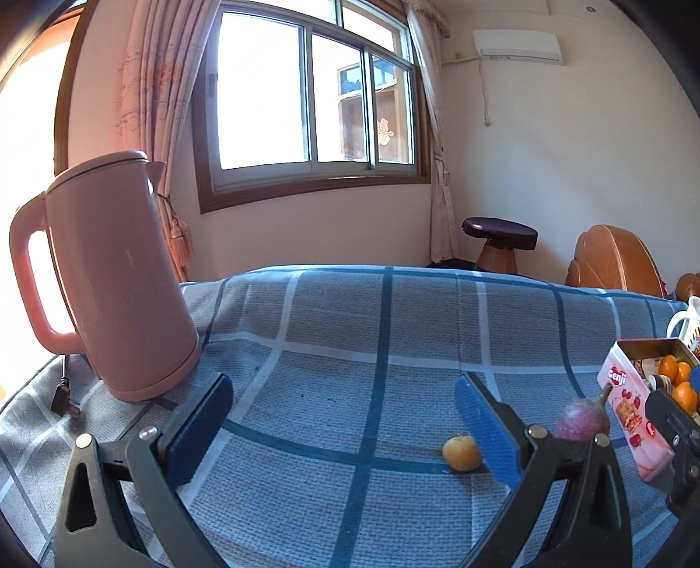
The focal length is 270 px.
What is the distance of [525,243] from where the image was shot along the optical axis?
153.7cm

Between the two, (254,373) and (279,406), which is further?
(254,373)

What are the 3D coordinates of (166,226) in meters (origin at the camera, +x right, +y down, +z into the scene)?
(-0.557, -0.230, 0.694)

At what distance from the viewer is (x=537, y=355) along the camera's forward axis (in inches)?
8.71

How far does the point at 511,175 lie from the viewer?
1780mm

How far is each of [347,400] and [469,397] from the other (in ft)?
0.43

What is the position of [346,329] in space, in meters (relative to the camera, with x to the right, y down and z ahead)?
(0.004, 0.030, 0.265)

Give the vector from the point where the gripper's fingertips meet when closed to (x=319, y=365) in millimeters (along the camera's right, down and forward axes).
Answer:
(-21, 28, 114)

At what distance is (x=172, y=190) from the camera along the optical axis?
0.75 metres

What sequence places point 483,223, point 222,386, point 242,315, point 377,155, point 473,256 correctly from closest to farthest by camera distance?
point 222,386 < point 242,315 < point 377,155 < point 483,223 < point 473,256

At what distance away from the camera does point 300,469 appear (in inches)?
6.02

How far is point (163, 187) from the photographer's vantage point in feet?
2.12

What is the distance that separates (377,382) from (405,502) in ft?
0.37

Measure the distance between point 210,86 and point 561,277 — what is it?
9.039 feet

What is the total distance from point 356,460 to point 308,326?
5.69 inches

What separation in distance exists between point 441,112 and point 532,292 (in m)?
2.18

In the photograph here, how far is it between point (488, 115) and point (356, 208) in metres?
1.61

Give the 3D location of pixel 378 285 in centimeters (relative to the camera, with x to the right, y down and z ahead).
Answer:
(3.9, -1.5, 28.6)

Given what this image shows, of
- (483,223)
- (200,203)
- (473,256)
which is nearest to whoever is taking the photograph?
(200,203)

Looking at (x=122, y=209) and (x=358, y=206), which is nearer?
(x=122, y=209)

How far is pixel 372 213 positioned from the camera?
63.23 inches

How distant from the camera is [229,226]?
96.9cm

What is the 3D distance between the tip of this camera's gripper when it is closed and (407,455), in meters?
0.09

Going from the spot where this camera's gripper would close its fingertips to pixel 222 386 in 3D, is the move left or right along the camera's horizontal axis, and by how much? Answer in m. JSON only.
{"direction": "left", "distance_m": 0.050}

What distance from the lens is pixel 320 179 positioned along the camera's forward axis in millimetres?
1225

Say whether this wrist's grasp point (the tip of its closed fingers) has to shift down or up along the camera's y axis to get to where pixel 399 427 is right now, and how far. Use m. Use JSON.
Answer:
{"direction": "down", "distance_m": 0.062}
